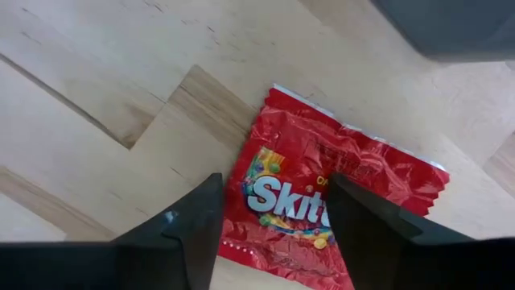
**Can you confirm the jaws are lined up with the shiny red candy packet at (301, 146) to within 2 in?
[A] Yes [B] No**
[A] Yes

